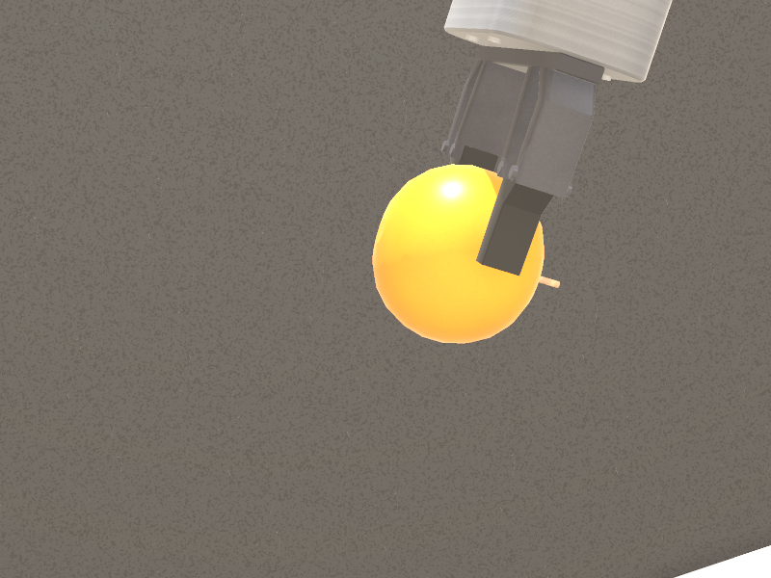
**Tell me the distance from the viewpoint to the surface at (x=156, y=368). Measure in m. Reply in plain English.**
The distance between the lens and the surface at (x=156, y=368) is 2.78 meters.

**Tell me the distance from the viewpoint to the surface at (x=348, y=209). Measure in m. Reply in plain English.**
The distance between the lens and the surface at (x=348, y=209) is 2.77 meters.

**Tell me the distance from the viewpoint to the surface at (x=678, y=21). Measure in m. Reply in plain English.**
The distance between the lens and the surface at (x=678, y=21) is 2.78 meters.

**Tell me the distance from the viewpoint to the surface at (x=567, y=144). Measure in m. Reply in plain English.**
The distance between the lens and the surface at (x=567, y=144) is 0.52 meters.

**Tell me the distance from the viewpoint to the surface at (x=481, y=204). Measure in m. Reply in plain English.**
The distance between the lens and the surface at (x=481, y=204) is 0.55 meters.

**Tell me the distance from the viewpoint to the surface at (x=446, y=29). Measure in m. Reply in plain English.**
The distance between the lens and the surface at (x=446, y=29) is 0.60 meters.

**Work out how far the surface at (x=678, y=21) is from the surface at (x=637, y=172). Measure in m. Reply in plain English.**
The surface at (x=637, y=172) lies at a distance from the surface at (x=678, y=21) of about 0.27 meters.

